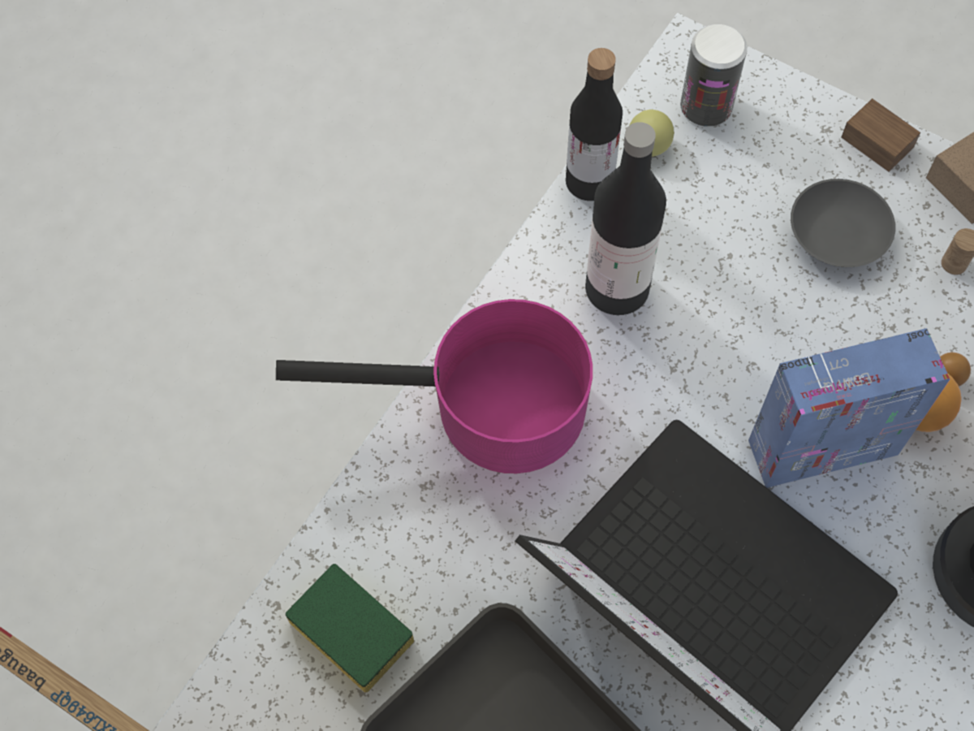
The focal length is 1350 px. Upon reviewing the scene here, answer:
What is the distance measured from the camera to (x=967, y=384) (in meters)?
1.523

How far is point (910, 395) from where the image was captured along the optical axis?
132.3 cm

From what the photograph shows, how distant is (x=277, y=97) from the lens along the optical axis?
2.853 m

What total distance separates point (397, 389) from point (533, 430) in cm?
106.9

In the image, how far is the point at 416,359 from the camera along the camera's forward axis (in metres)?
2.574

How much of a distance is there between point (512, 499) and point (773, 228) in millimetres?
468

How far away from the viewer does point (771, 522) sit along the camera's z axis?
4.728ft

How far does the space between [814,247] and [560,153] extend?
4.070ft

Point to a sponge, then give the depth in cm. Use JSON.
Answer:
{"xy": [350, 627], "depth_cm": 137.7}

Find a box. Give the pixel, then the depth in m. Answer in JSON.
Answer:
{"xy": [846, 407], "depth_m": 1.308}

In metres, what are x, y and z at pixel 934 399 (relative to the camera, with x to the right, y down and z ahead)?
(0.450, 0.034, 1.352)

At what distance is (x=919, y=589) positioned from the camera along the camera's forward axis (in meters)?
1.419

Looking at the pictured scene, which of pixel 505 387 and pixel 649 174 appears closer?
pixel 649 174

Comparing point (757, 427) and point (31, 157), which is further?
point (31, 157)

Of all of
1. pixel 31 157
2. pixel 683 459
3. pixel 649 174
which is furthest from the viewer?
pixel 31 157

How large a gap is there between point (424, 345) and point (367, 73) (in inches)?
26.29

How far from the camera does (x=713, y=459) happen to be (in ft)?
4.836

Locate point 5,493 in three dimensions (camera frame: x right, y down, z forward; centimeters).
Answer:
(-88.2, 23.4, 246.4)

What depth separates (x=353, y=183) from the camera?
275.3 cm
